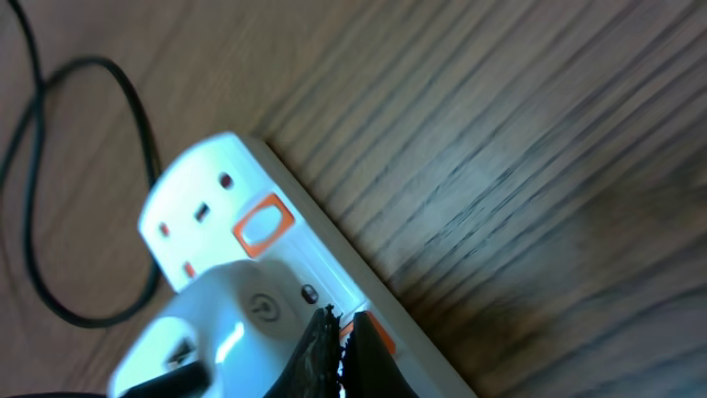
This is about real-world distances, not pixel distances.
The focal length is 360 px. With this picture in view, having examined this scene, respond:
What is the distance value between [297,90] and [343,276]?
8.0cm

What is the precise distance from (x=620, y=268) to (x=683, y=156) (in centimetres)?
3.4

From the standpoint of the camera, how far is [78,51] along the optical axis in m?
0.225

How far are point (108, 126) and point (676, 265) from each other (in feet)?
0.868

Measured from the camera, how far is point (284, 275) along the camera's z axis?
119 mm

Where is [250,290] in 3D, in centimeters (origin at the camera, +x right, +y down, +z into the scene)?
(-2.9, 2.7, 10.3)

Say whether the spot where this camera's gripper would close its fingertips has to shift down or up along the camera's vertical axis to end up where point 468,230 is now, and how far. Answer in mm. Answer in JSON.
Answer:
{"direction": "up", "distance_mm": 24}

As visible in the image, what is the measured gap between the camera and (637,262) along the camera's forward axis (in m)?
0.098

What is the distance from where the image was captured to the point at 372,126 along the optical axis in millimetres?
134

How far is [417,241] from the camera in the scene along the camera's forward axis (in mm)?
127

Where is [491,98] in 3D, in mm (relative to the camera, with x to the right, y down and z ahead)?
(45, -32, 115)

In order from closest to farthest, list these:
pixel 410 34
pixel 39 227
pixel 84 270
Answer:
pixel 410 34
pixel 84 270
pixel 39 227

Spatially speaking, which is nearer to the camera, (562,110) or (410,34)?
(562,110)

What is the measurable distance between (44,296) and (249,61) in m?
0.224

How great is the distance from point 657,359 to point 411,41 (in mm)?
121

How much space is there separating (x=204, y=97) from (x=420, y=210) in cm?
11.9

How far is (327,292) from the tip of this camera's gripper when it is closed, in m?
0.025

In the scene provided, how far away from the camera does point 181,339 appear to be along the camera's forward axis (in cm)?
9.5

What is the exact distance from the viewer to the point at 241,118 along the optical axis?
0.536ft

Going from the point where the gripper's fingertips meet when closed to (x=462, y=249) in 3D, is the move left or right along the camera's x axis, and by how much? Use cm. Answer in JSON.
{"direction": "right", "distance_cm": 3.8}

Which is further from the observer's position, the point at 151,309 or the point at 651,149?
the point at 151,309

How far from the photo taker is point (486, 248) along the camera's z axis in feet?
0.381

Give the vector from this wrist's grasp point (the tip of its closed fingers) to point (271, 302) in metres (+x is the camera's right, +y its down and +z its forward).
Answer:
(-0.023, -0.004, 0.010)

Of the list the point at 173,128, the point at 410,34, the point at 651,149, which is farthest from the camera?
the point at 173,128

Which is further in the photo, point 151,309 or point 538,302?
point 151,309

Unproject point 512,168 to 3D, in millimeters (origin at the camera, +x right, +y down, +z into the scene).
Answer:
(51, -9, 113)

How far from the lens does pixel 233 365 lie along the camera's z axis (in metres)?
0.090
